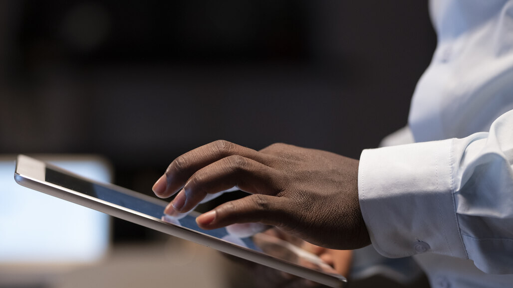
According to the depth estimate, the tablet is 0.405 metres from the camera.
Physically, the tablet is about 0.219 metres in length.
